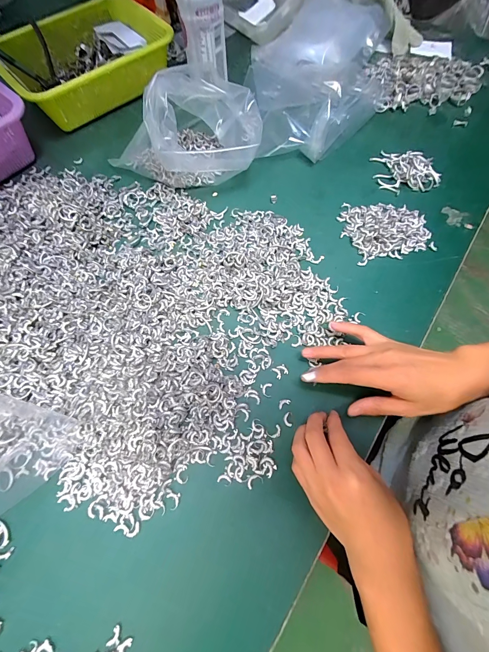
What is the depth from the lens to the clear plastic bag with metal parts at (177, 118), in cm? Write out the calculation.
Edges: (142, 103), (255, 156)
Actual size parallel to the image plane ≈ 17.3 cm
Size in pixels = √((255 − 142)² + (156 − 103)²) = 125 px
Focal length ≈ 290 px
Distance from the camera = focal length × actual size ÷ size in pixels = 290 × 17.3 ÷ 125 = 40.1 cm
